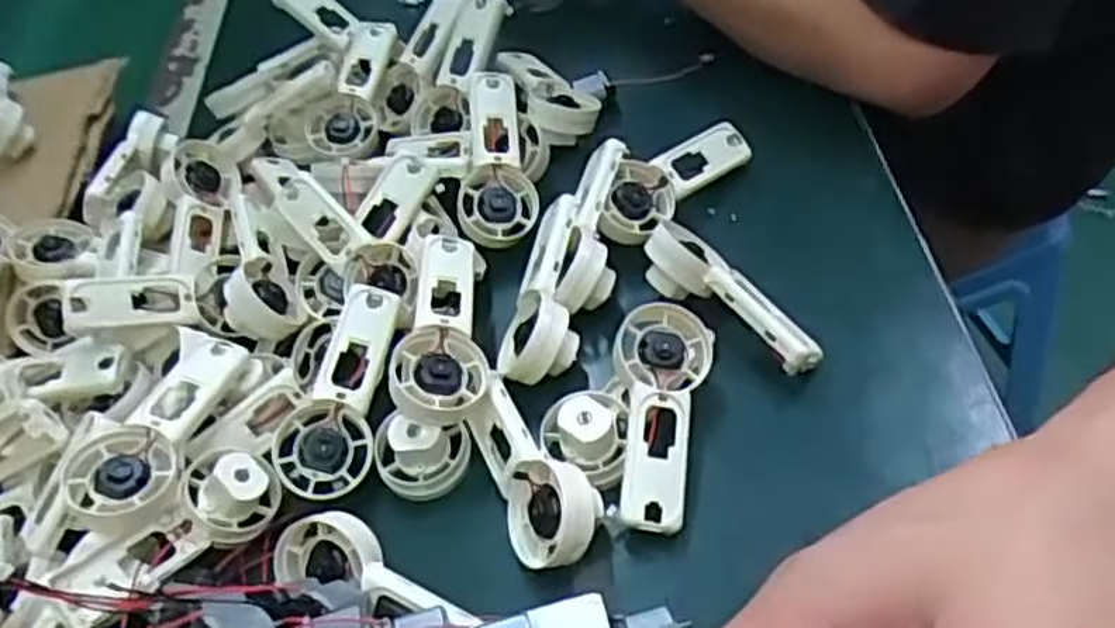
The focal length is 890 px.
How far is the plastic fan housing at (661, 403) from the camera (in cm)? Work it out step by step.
Opposite edges: (673, 303), (631, 529)
True span ≈ 9.2 cm
Span in the image = sqrt((673 - 631)^2 + (529 - 303)^2) = 230 px
Depth = focal length * true span / span in the image = 890 * 9.2 / 230 = 35.6 cm
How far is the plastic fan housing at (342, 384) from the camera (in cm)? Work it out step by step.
Opposite edges: (378, 288), (308, 500)
True span ≈ 9.5 cm
Span in the image = sqrt((378 - 308)^2 + (500 - 288)^2) = 223 px
Depth = focal length * true span / span in the image = 890 * 9.5 / 223 = 37.9 cm
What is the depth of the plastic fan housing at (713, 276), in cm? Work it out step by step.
Opposite edges: (644, 242), (818, 363)
True span ≈ 9.3 cm
Span in the image = sqrt((818 - 644)^2 + (363 - 242)^2) = 212 px
Depth = focal length * true span / span in the image = 890 * 9.3 / 212 = 39.0 cm
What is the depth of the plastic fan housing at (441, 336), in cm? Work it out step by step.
Opposite edges: (439, 235), (438, 425)
True span ≈ 8.2 cm
Span in the image = sqrt((439 - 438)^2 + (425 - 235)^2) = 190 px
Depth = focal length * true span / span in the image = 890 * 8.2 / 190 = 38.4 cm
